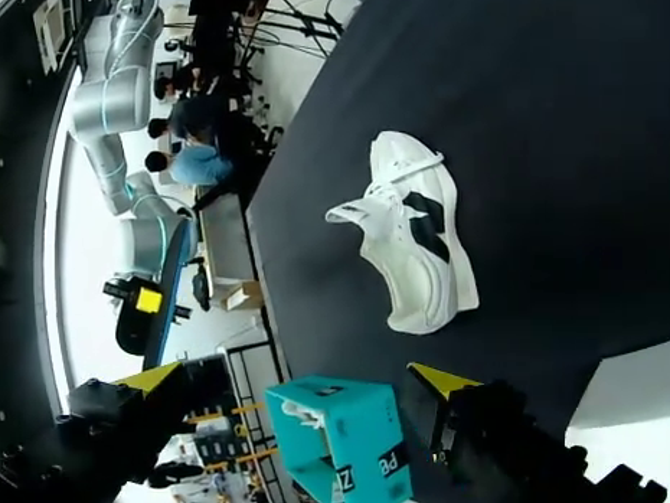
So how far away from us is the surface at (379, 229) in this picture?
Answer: 34.3 cm
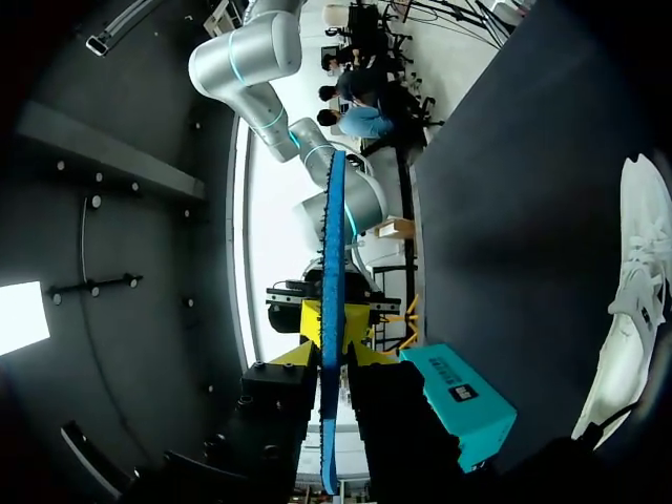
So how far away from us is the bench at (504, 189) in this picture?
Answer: 32.3 cm
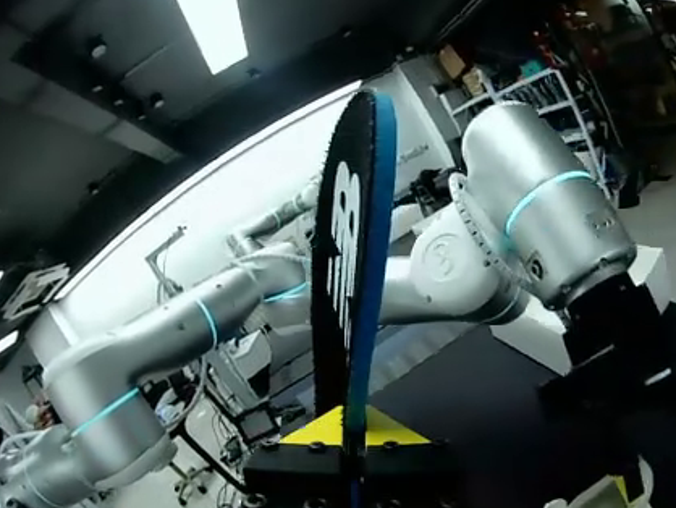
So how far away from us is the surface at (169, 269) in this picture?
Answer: 453.1 cm
